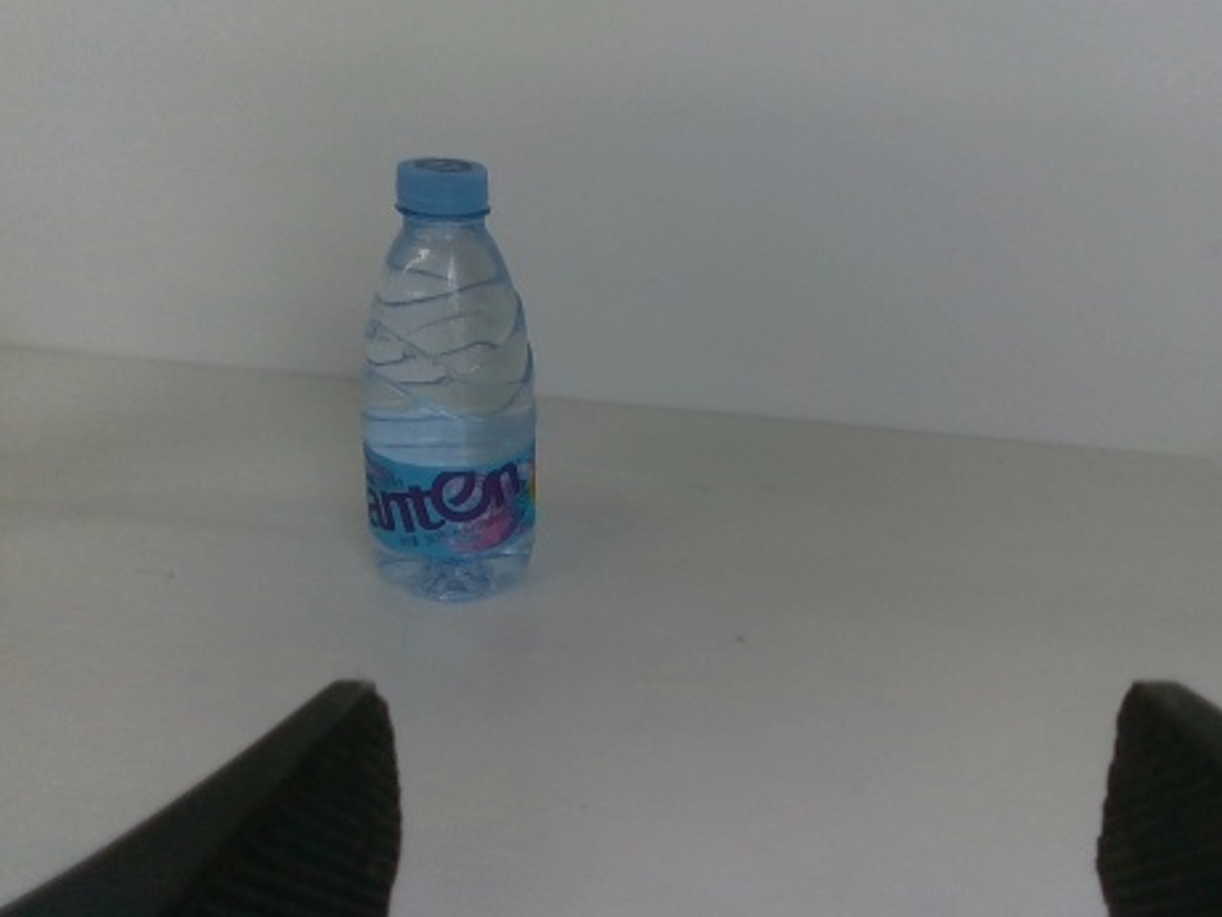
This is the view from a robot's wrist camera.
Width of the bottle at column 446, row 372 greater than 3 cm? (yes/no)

Yes.

